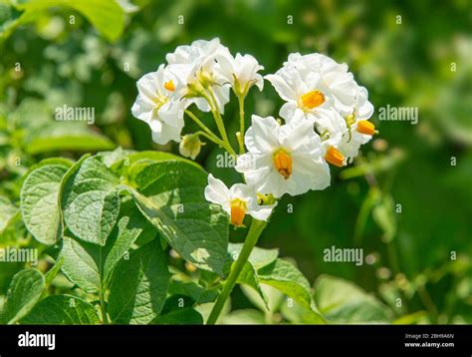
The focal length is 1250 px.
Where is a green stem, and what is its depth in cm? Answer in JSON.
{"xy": [237, 268], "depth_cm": 44.3}
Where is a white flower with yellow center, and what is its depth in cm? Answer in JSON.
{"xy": [318, 87], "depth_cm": 43.4}
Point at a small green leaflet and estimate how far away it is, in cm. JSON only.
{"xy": [183, 211], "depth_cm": 44.7}
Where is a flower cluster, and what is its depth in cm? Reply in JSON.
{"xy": [269, 139], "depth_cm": 42.3}
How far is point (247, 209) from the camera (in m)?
0.428
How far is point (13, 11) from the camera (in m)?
0.526
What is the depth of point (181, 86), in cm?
43.9
